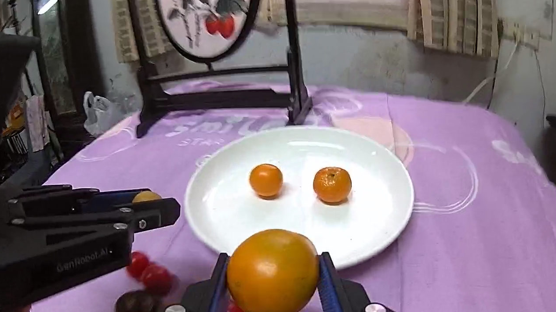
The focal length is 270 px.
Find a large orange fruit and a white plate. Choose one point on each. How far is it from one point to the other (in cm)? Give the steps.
Large orange fruit: at (274, 269), depth ≈ 9.8 cm
White plate: at (225, 211), depth ≈ 30.7 cm
Offset across the image ≈ 5.8 cm
Depth offset = 30.7 − 9.8 = 20.9 cm
Distance = √(offset across the image² + depth offset²) = √(5.8² + 20.9²) = 21.7 cm
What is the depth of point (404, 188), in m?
0.27
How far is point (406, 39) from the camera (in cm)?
80.0
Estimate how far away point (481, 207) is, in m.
0.25
